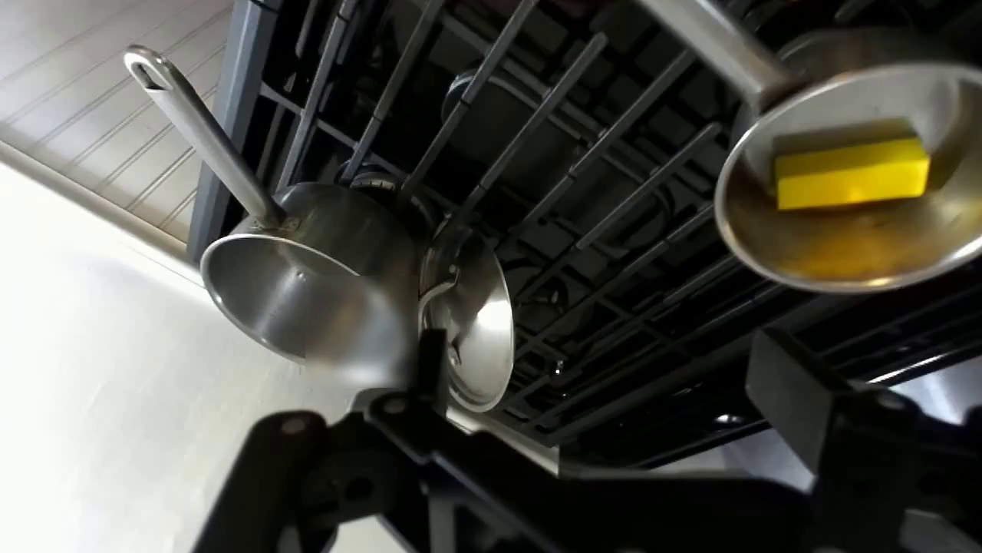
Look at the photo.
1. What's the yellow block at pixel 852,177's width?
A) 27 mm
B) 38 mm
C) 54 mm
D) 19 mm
B) 38 mm
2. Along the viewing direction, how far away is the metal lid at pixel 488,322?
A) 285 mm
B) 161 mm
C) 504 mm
C) 504 mm
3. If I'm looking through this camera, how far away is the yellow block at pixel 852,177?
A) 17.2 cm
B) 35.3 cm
B) 35.3 cm
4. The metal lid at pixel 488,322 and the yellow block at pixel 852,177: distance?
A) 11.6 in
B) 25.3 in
A) 11.6 in
